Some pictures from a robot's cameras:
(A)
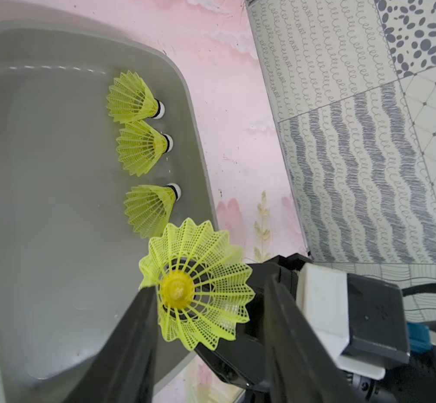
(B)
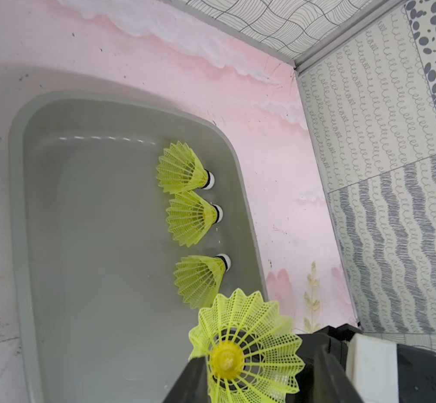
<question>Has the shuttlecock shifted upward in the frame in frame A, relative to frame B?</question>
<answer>Yes.</answer>
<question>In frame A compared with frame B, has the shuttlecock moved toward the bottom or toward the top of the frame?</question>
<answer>Toward the top.</answer>
